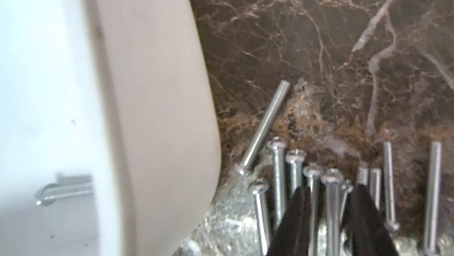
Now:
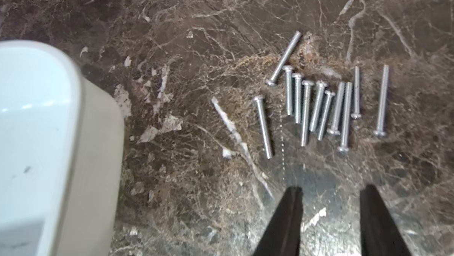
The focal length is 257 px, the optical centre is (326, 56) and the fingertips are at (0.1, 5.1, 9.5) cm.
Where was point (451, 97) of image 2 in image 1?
out of view
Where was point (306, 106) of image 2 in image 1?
[311, 207]
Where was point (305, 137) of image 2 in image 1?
out of view
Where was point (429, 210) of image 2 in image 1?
out of view
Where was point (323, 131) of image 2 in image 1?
[337, 245]
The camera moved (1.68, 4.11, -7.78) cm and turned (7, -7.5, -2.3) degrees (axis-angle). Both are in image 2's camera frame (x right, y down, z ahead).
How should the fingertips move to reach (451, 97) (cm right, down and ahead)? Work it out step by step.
Same point in image 1: out of view, so can't triangulate
Depth ≈ 16.2 cm
Right of the camera ≈ 7.9 cm
Down from the camera ≈ 2.4 cm
From the fingertips = (right, down, depth) - fingertips = (7.9, 2.4, 16.2) - (0.1, 5.1, 9.5) = (7.8, -2.7, 6.7) cm
Between the fingers? no
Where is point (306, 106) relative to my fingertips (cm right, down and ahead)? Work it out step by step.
Same point in image 1: (311, 207)
Lens distortion: small
With the camera's turn undone = (311, 207) rotated by (-7, 7.5, 2.3) degrees = (338, 253)
Disparity in y = 253 - 106 = 147 px
Pixels from centre = 253 - 56 = 197 px
Depth = (focal length * move down - pixels from centre * move ahead) / disparity = (257 * 4.11 - 197 * (-7.78)) / 147 = (1056.27 - (-1532.66)) / 147 = 2588.93 / 147 = 17.6 cm
Right of the camera ≈ -1.4 cm
Down from the camera ≈ 3.2 cm
From the fingertips = (right, down, depth) - fingertips = (-1.4, 3.2, 17.6) - (0.1, 5.1, 9.5) = (-1.5, -1.9, 8.1) cm
Between the fingers? no
